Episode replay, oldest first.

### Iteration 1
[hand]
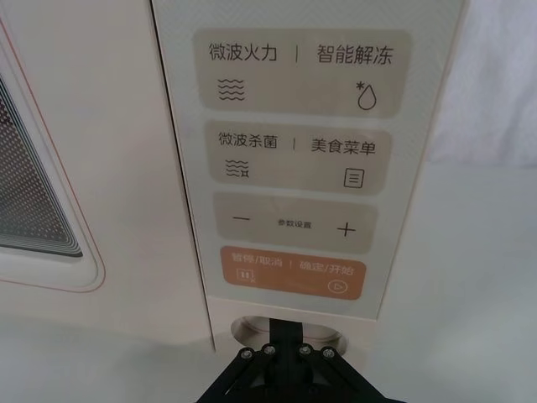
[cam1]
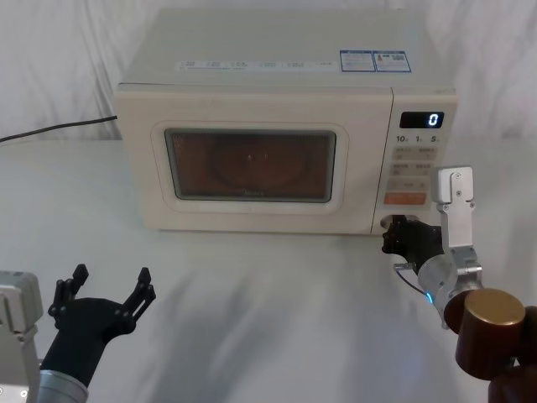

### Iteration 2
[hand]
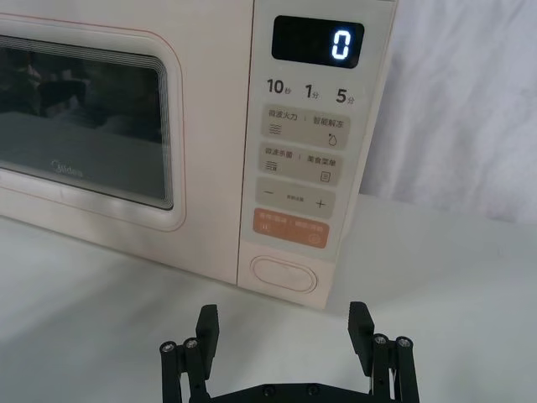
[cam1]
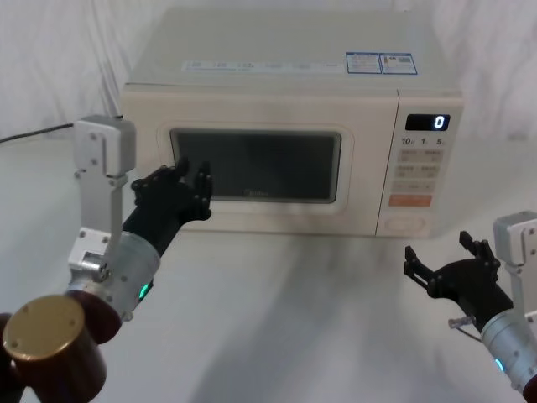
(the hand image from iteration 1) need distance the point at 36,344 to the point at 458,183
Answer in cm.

About 40.5 cm, straight-line.

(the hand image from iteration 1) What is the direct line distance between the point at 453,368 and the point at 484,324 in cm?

About 4.5 cm, straight-line.

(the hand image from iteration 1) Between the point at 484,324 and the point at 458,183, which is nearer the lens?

The point at 484,324 is nearer.

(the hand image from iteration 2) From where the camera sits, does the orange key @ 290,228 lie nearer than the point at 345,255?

Yes.

